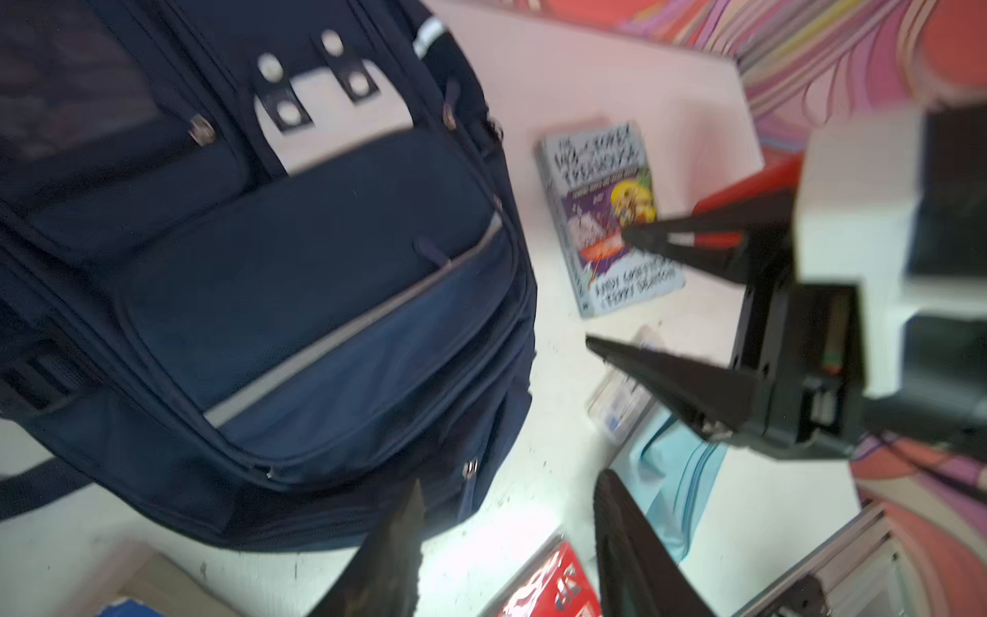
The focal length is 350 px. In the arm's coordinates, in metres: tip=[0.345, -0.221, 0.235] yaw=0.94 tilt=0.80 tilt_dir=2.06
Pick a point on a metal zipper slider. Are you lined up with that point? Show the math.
Metal zipper slider: at (203, 133)
Going straight down, the gripper lands at: (394, 430)
Error right in the picture ~ -0.141 m
Error up in the picture ~ 0.190 m
Picture right, in the arm's axes = (cos(yaw), sin(yaw)) = (cos(0.94), sin(0.94)) = (0.590, 0.808)
Picture up, in the arm's axes = (-sin(yaw), cos(yaw)) = (-0.808, 0.590)
Move = error right * picture right + error up * picture up = -0.141 * (0.590, 0.808) + 0.190 * (-0.808, 0.590) = (-0.237, -0.002) m
New position = tip + move = (0.345, -0.221) + (-0.237, -0.002) = (0.108, -0.223) m
Distance to move = sqrt((-0.237)**2 + (-0.002)**2) = 0.237 m
Lined up (within 0.02 m)? 0.237 >= 0.02, so no
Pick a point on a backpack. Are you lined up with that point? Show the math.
Backpack: at (269, 279)
Going straight down, the gripper lands at: (394, 430)
Error right in the picture ~ -0.091 m
Error up in the picture ~ 0.097 m
Picture right, in the arm's axes = (cos(yaw), sin(yaw)) = (cos(0.94), sin(0.94)) = (0.590, 0.808)
Picture up, in the arm's axes = (-sin(yaw), cos(yaw)) = (-0.808, 0.590)
Move = error right * picture right + error up * picture up = -0.091 * (0.590, 0.808) + 0.097 * (-0.808, 0.590) = (-0.132, -0.016) m
New position = tip + move = (0.345, -0.221) + (-0.132, -0.016) = (0.213, -0.237) m
Distance to move = sqrt((-0.132)**2 + (-0.016)**2) = 0.133 m
Lined up (within 0.02 m)? 0.133 >= 0.02, so no
